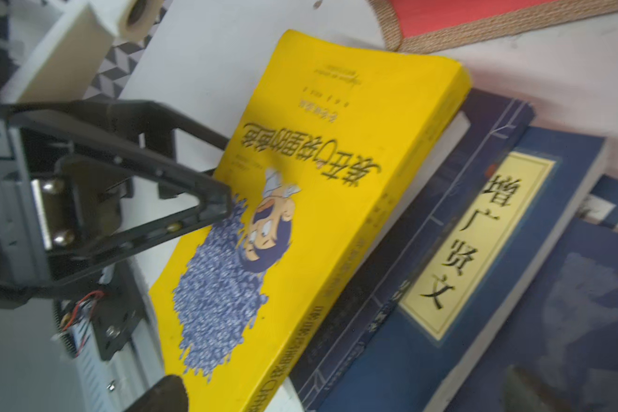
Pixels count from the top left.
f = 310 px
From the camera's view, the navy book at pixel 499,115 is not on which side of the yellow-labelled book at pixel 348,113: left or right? left
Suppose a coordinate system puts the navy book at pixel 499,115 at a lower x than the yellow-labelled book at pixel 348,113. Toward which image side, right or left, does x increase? left
